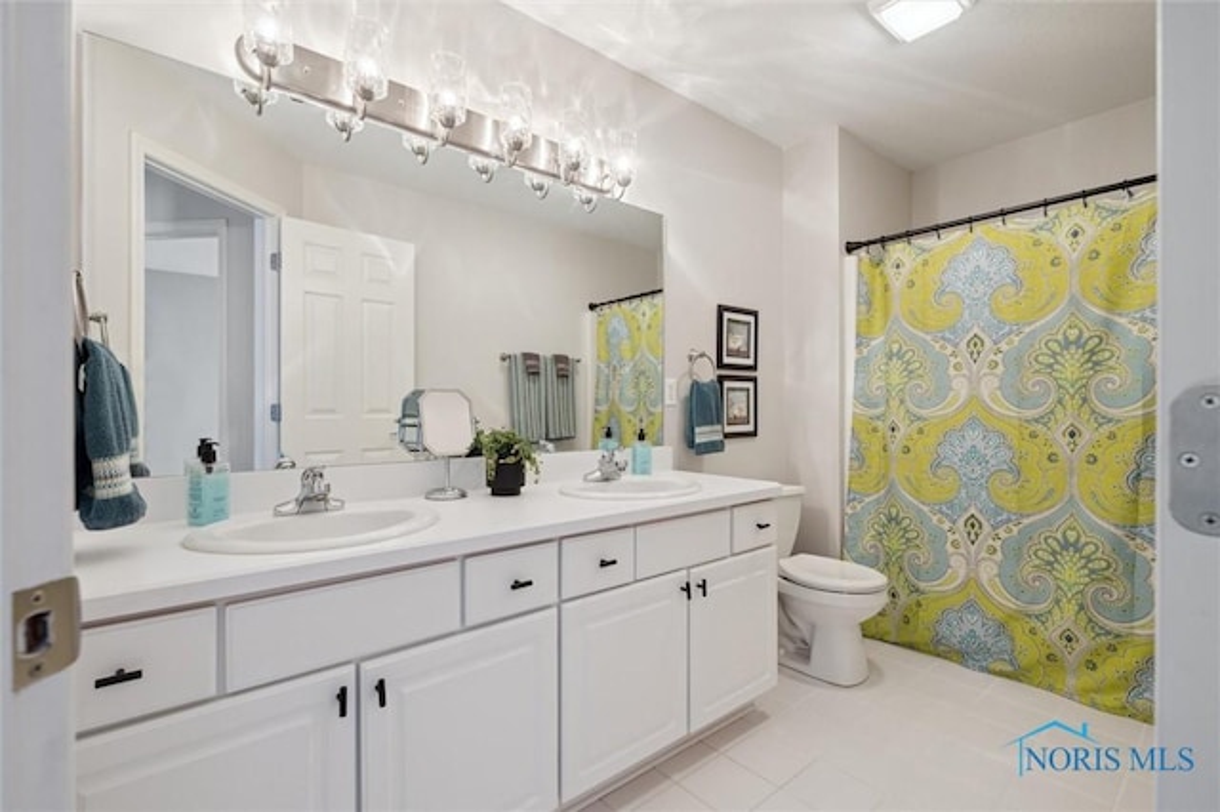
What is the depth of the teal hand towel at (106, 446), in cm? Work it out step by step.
Edge pixels: (105, 344), (107, 530)
True size ≈ 33.1 cm
Size in the image = √((107 - 105)² + (530 - 344)²) = 186 px
Focal length ≈ 550 px
Depth = focal length · true size / size in the image = 550 · 33.1 / 186 = 97.9 cm
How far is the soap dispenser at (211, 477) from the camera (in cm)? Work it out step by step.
Edge pixels: (208, 437), (209, 524)
True size ≈ 20.0 cm
Size in the image = √((209 - 208)² + (524 - 437)²) = 87 px
Depth = focal length · true size / size in the image = 550 · 20.0 / 87 = 126.4 cm
